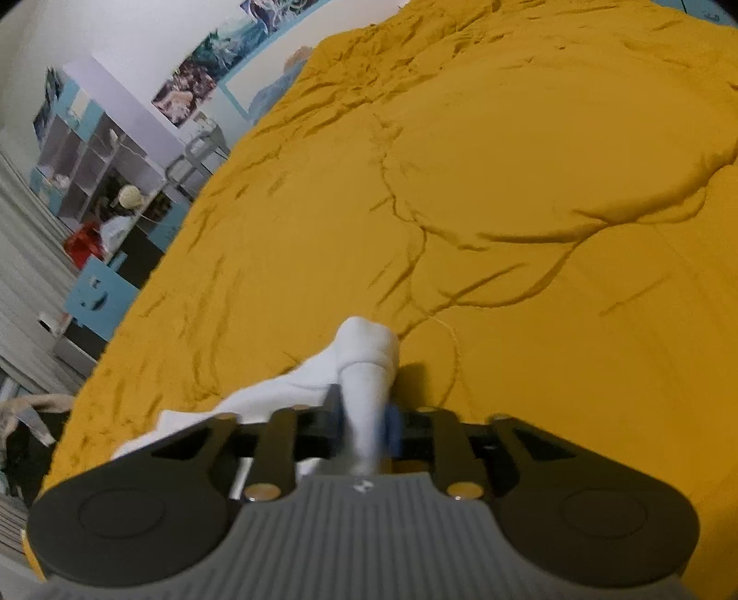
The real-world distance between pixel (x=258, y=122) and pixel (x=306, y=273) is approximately 113.9 cm.
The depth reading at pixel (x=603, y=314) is 11.7 cm.
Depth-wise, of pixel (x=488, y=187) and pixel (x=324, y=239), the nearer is pixel (x=488, y=187).
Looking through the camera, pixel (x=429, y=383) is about 15.4 cm away.
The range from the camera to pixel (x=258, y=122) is 112.9 cm.
